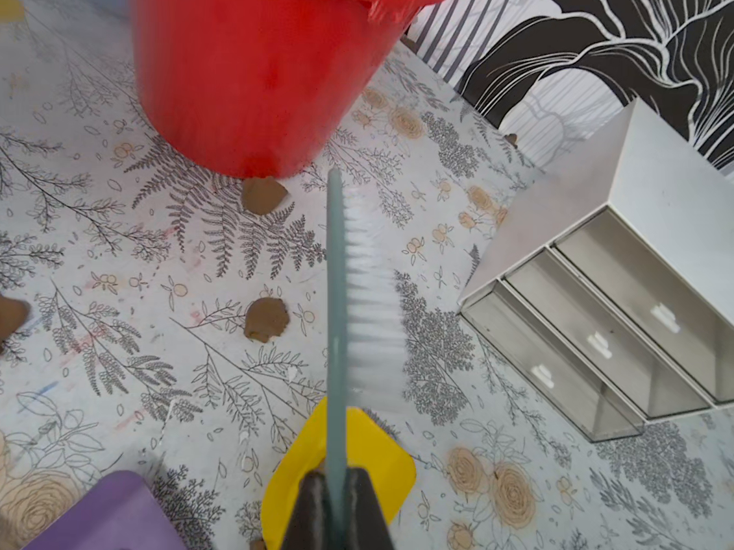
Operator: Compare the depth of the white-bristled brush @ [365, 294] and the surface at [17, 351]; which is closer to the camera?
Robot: white-bristled brush @ [365, 294]
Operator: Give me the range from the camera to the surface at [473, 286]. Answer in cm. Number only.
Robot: 37.6
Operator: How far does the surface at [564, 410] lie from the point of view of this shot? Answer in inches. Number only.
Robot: 15.0
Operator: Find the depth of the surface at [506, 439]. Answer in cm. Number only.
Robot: 35.1
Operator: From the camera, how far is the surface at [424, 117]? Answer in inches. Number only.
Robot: 18.9
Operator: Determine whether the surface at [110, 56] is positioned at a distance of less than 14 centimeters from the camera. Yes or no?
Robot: No
